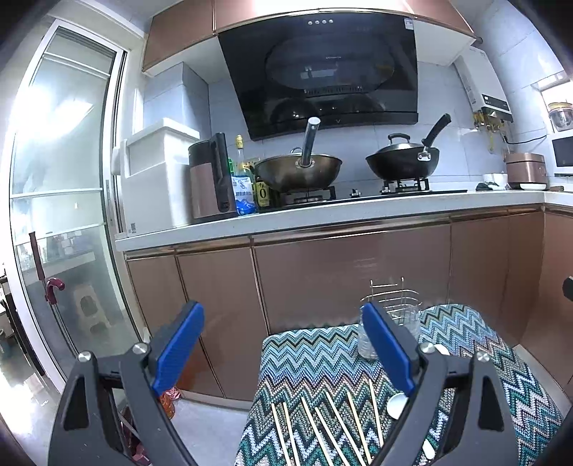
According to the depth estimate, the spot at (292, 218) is 54.9 cm from the camera.
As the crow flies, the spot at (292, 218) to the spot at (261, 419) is 45.9 cm.
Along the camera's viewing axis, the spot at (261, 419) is 30.3 cm out.
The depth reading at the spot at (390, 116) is 89.4 cm.
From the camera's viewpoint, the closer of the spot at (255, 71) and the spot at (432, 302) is the spot at (432, 302).
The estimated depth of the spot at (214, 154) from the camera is 59.5 cm.
